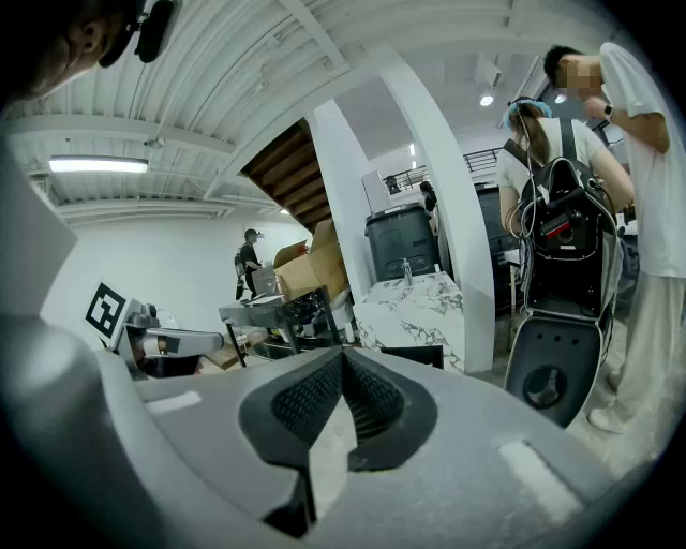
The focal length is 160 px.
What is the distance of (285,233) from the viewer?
4240 mm

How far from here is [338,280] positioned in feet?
4.844

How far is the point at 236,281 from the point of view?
2.995 metres

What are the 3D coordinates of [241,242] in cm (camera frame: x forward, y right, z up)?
(322.6, -223.0, 62.9)

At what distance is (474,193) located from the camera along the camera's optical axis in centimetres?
72.5

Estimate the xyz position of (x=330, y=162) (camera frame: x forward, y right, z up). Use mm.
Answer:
(1342, -108, 1016)

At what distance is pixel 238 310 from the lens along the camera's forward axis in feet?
3.685

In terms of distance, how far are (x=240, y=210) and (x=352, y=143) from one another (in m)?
2.797

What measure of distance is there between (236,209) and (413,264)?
12.450 ft

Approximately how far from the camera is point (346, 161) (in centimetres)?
180.5

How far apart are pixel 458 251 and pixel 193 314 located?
368.6cm

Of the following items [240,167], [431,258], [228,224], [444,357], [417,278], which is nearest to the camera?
[444,357]

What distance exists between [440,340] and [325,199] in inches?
100.80

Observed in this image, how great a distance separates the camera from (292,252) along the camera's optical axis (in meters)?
1.484

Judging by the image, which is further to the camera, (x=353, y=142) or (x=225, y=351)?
(x=353, y=142)

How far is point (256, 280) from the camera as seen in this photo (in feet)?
6.274

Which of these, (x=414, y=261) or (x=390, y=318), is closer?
(x=390, y=318)

